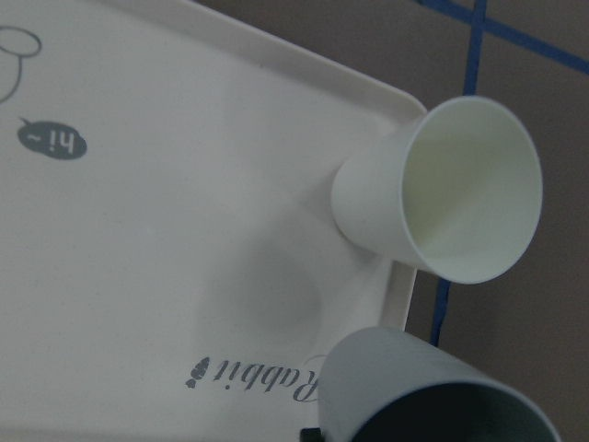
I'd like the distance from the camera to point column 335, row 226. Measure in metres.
It's about 0.25m away.
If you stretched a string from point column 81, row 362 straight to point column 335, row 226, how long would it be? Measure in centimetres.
15cm
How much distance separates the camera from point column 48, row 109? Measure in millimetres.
About 197mm from the camera.
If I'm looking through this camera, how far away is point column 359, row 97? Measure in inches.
Looks like 10in.
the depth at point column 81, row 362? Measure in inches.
8in.
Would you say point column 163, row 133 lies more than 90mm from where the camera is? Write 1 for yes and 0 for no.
1
